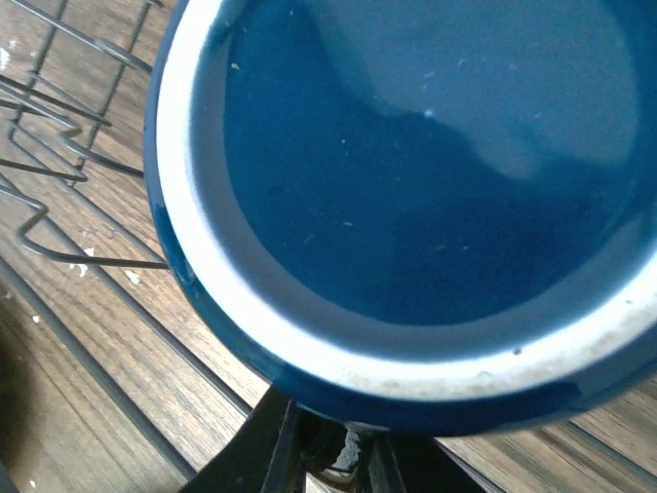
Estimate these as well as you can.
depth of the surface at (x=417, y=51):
6.0 centimeters.
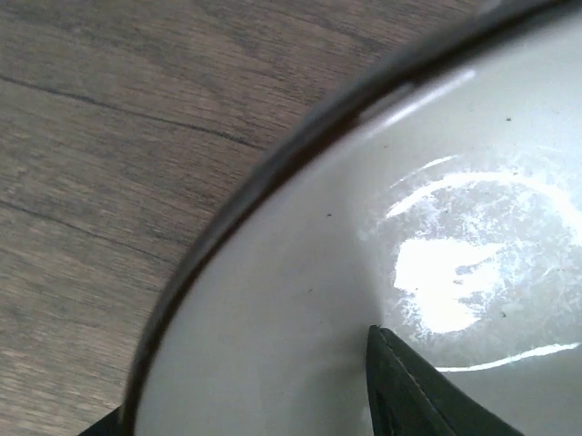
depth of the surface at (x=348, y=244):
10.0 centimeters.
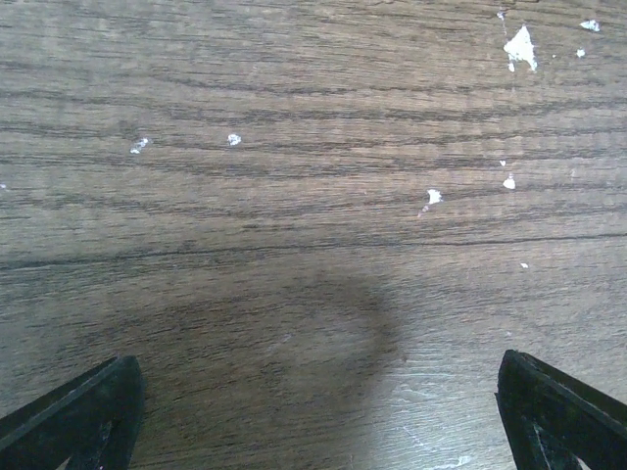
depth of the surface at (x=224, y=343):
10.6 centimeters.
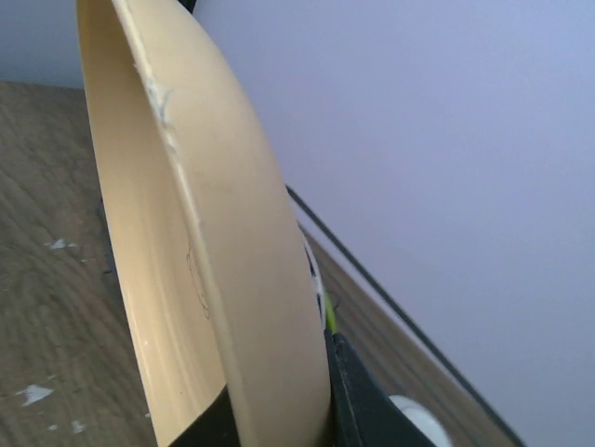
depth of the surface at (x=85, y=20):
12.8 centimeters.
